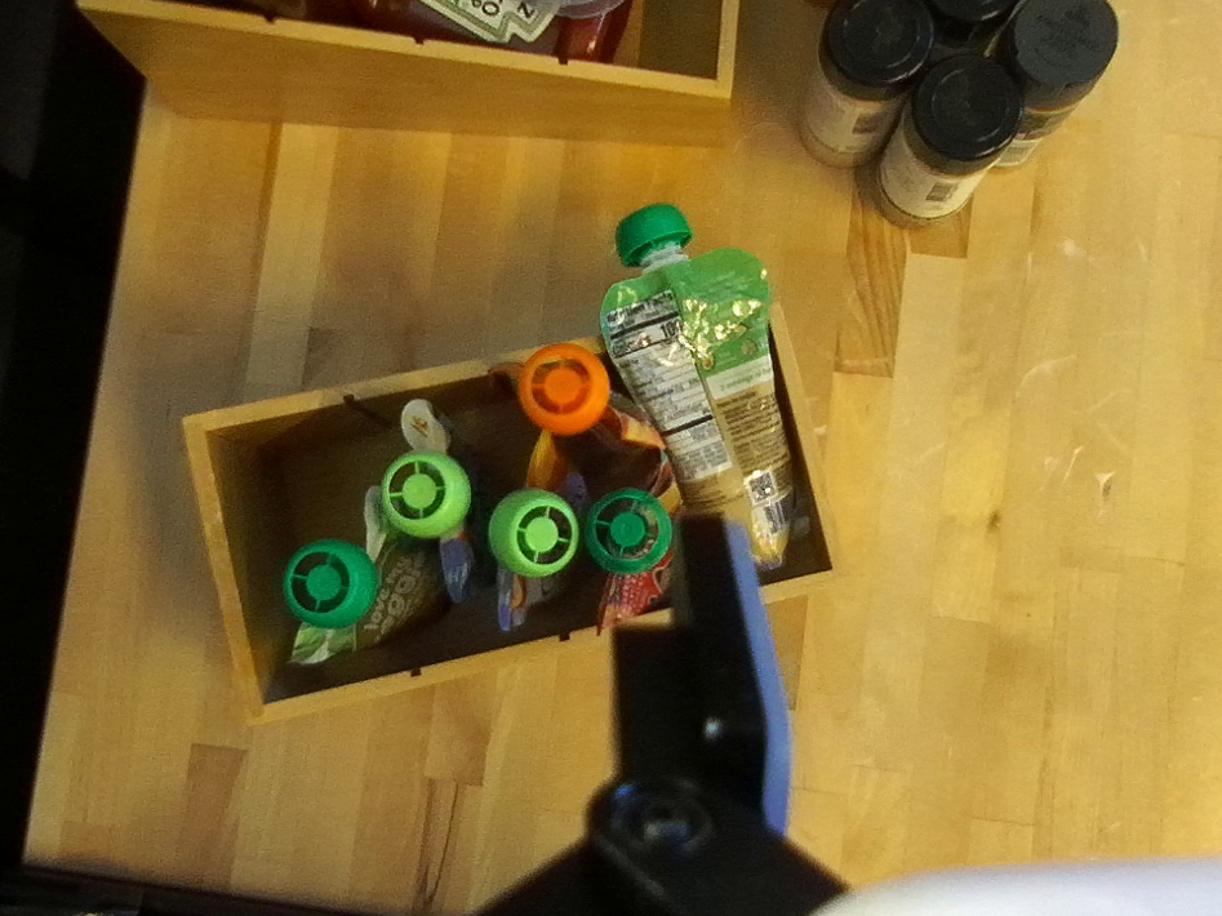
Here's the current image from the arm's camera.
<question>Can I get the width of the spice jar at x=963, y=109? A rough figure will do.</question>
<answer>0.04 metres</answer>
